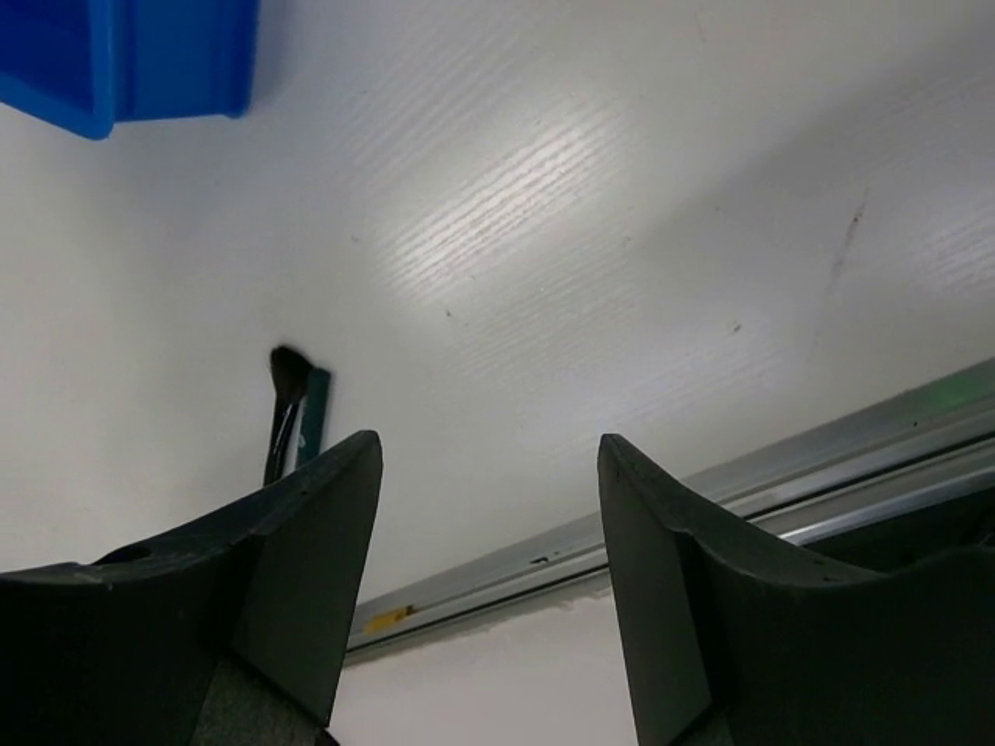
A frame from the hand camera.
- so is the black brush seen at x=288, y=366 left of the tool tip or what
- yes
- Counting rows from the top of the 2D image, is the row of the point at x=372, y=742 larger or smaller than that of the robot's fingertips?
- The row number is larger for the point at x=372, y=742.
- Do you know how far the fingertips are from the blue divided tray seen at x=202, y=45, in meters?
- It's 0.236 meters.
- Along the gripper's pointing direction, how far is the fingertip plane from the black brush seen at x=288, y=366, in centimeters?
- That'd be 14.8 centimeters.
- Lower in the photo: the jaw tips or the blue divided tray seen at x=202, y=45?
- In the photo, the jaw tips appear lower than the blue divided tray seen at x=202, y=45.
